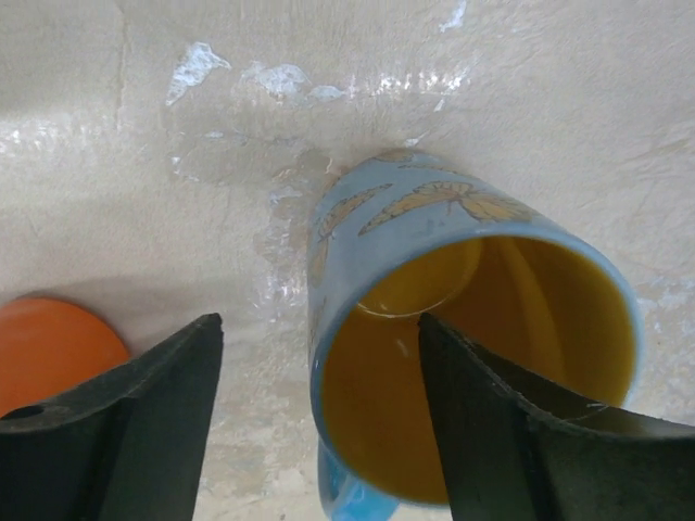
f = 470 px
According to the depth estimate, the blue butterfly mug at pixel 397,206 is 0.131 m from the camera.
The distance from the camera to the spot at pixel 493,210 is 0.116 m.
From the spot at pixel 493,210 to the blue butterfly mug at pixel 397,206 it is 0.027 m.
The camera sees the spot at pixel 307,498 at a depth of 0.284 m.
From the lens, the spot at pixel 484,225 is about 0.107 m away.
